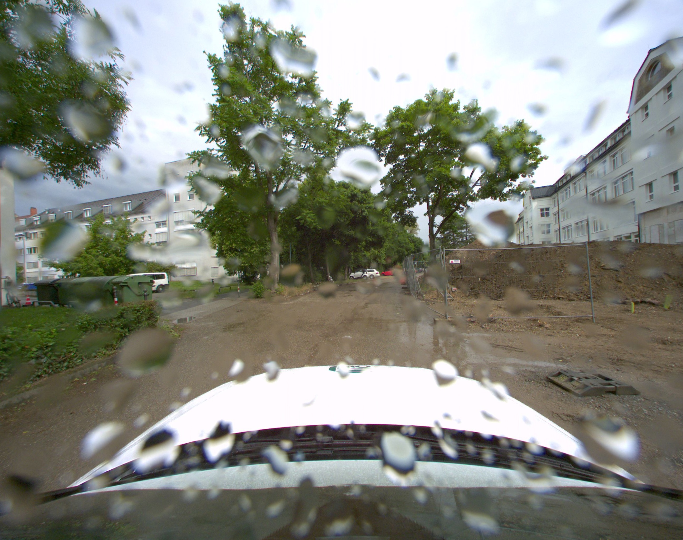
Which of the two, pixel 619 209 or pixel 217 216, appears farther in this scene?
pixel 619 209

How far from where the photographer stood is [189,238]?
41067 millimetres

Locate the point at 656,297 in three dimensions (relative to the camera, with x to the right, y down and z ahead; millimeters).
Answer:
(9961, 902, 8205)

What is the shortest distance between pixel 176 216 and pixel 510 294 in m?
47.4

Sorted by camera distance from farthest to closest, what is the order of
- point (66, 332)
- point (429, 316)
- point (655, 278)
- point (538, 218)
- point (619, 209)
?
1. point (538, 218)
2. point (619, 209)
3. point (655, 278)
4. point (429, 316)
5. point (66, 332)

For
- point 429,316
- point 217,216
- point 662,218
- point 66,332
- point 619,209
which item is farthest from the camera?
point 619,209

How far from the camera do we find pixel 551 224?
60.3 meters

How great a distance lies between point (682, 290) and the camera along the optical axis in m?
8.28

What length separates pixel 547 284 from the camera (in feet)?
34.3

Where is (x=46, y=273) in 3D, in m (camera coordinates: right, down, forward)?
(-61.41, 1.09, 52.37)

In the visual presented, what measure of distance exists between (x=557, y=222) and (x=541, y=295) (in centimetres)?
6567

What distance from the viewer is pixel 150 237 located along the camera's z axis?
4348 centimetres

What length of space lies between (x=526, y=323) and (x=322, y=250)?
71.8ft

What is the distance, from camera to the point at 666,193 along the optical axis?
23041mm

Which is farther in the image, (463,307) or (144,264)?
(144,264)

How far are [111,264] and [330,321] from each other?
32690mm

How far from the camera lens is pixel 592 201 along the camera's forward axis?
4315 centimetres

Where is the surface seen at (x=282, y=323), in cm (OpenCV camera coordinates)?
(-184, 157, 736)

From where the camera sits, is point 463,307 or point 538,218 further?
point 538,218

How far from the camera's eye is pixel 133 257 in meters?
28.3

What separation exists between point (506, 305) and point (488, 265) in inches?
305

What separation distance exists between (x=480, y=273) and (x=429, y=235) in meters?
3.86

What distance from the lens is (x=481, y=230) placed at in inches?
2720
